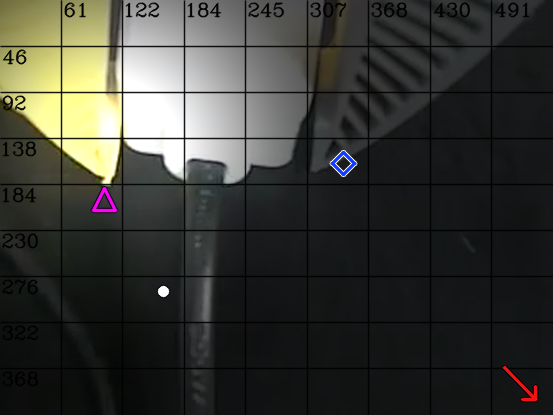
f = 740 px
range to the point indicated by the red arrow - 13.2 cm
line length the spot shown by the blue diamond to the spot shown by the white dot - 4.2 cm
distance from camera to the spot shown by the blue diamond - 14.4 cm
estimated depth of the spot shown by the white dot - 13.3 cm
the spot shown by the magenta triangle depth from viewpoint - 13.8 cm
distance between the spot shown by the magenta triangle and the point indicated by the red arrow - 8.6 cm
